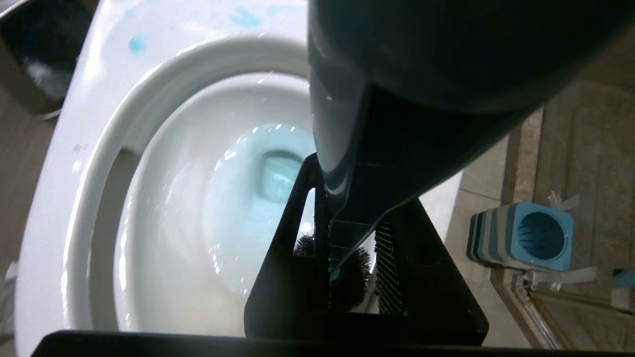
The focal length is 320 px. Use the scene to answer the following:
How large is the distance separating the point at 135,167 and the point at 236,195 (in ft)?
0.47

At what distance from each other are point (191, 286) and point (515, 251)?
501mm

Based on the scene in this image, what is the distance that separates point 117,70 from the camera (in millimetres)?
302

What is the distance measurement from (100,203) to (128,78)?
122mm

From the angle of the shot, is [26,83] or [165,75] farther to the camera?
[26,83]

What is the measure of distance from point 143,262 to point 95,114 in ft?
0.54

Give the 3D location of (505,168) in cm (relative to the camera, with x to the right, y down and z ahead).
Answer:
(42.8, -2.1, 72.7)

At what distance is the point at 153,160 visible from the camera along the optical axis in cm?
35.4

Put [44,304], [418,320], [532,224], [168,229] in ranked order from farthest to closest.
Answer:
[532,224]
[168,229]
[44,304]
[418,320]

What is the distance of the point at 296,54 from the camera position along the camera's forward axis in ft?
1.05

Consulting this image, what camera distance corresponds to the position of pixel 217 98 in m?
0.38

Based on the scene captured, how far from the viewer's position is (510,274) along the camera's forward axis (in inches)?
24.94

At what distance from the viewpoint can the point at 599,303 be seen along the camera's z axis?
0.46 meters

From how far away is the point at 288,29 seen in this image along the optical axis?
312 mm

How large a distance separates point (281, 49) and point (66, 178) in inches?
9.07

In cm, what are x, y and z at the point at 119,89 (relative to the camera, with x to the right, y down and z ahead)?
(-18.9, -8.3, 29.9)

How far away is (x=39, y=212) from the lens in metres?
0.27

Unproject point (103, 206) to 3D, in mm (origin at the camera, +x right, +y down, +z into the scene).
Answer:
(-209, 28, 305)

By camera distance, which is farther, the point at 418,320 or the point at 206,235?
the point at 206,235

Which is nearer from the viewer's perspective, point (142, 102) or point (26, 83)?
point (142, 102)

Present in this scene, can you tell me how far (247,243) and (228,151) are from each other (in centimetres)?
12.8

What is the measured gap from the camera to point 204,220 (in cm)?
41.1

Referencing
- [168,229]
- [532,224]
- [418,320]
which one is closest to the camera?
[418,320]
